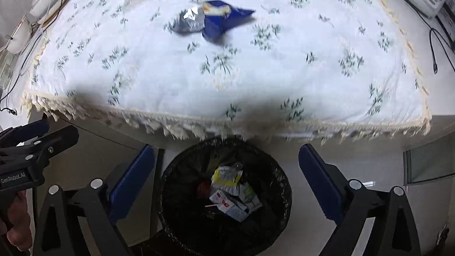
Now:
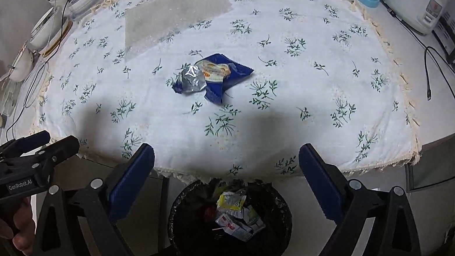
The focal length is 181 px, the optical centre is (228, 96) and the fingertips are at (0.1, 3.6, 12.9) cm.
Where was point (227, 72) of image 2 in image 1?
[228, 11]
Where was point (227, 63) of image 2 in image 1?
[228, 5]
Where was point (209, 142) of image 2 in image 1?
[204, 80]
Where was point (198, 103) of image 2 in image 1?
[195, 43]
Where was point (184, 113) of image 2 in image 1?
[180, 52]
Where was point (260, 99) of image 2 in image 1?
[262, 40]
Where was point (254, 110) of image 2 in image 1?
[255, 51]
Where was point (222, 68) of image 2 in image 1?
[223, 7]
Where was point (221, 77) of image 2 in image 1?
[221, 12]
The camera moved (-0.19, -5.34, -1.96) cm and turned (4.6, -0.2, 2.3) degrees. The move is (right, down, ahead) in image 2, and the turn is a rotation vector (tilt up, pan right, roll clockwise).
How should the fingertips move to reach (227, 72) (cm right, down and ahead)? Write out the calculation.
Same point in image 1: (228, 11)
Lens distortion: too large to triangulate
Depth ~ 22.0 cm
Right of the camera = (x - centre x) * depth / focal length = (227 - 228) * 22.0 / 181 = -0.1 cm
Down from the camera = (y - centre y) * depth / focal length = (72 - 96) * 22.0 / 181 = -2.9 cm
From the fingertips = (right, down, depth) - fingertips = (-0.1, -2.9, 22.0) - (0.1, 3.6, 12.9) = (-0.2, -6.5, 9.1) cm
Is that point where the fingertips would close? no
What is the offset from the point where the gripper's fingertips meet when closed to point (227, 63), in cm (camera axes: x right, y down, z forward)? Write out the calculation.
Same point in image 1: (228, 5)
Lens distortion: too large to triangulate
Depth ~ 23.9 cm
Right of the camera = (x - centre x) * depth / focal length = (227 - 228) * 23.9 / 181 = -0.1 cm
Down from the camera = (y - centre y) * depth / focal length = (63 - 96) * 23.9 / 181 = -4.4 cm
From the fingertips = (right, down, depth) - fingertips = (-0.1, -4.4, 23.9) - (0.1, 3.6, 12.9) = (-0.2, -8.0, 11.0) cm
Is that point where the fingertips would close? no
